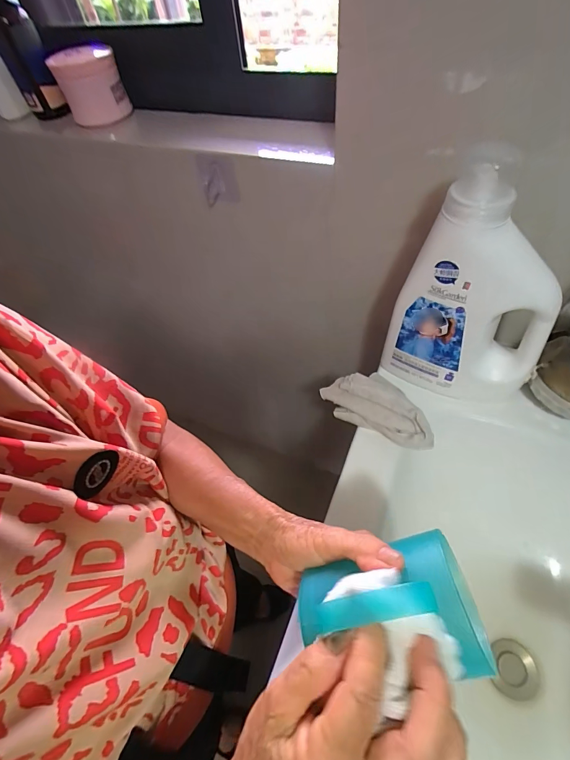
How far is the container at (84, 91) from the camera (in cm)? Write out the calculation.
Edges: (75, 46), (104, 126)
Physical size ≈ 14.1 cm
Size in the image = √((104 - 75)² + (126 - 46)²) = 85 px
Focal length ≈ 350 px
Depth = focal length × physical size / size in the image = 350 × 14.1 / 85 = 58.1 cm
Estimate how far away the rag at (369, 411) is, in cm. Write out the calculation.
Edges: (319, 390), (433, 440)
Physical size ≈ 17.2 cm
Size in the image = √((433 - 319)² + (440 - 390)²) = 124 px
Depth = focal length × physical size / size in the image = 350 × 17.2 / 124 = 48.5 cm
